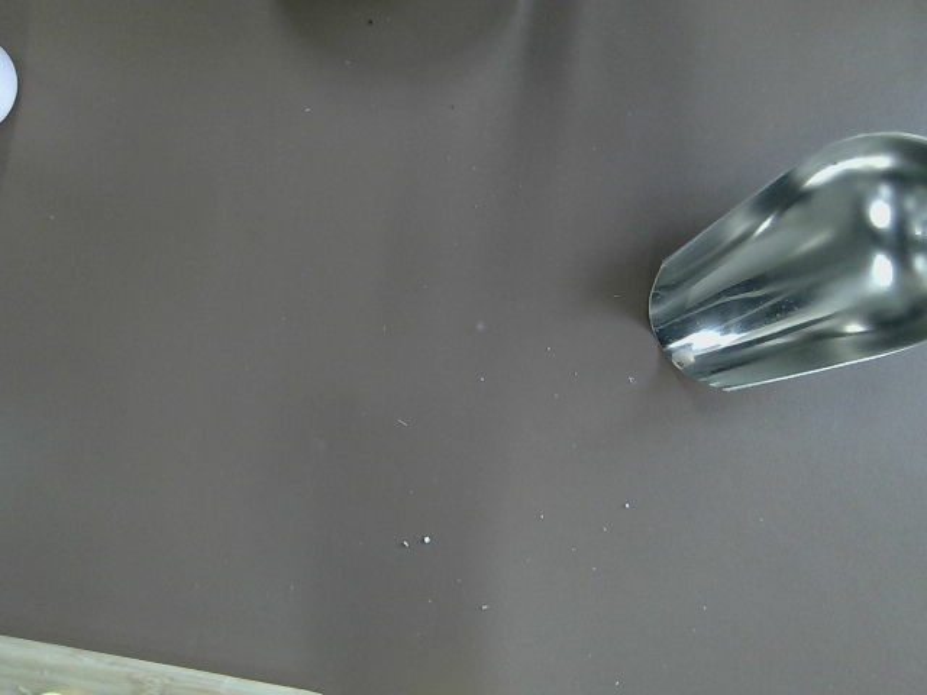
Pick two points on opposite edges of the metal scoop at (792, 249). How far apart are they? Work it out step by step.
Physical size ≈ 9.3 cm
Edges: (776, 179), (821, 371)
Size in the image = √((821 - 776)² + (371 - 179)²) = 197 px
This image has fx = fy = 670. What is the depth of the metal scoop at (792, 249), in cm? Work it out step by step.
Depth = focal length · physical size / size in the image = 670 · 9.3 / 197 = 31.6 cm
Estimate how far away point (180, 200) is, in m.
0.362
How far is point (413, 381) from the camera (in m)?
0.347
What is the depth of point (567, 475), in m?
0.338
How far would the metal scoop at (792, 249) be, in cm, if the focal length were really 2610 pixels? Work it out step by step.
Depth = focal length · physical size / size in the image = 2610 · 9.3 / 197 = 123.2 cm
